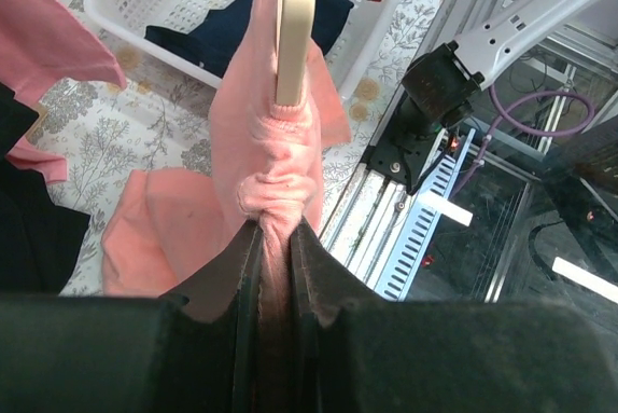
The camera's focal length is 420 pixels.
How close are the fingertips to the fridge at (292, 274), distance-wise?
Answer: I can't spot any fridge.
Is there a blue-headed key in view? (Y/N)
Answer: N.
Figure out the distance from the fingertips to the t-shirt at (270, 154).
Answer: Roughly 0.029 meters.
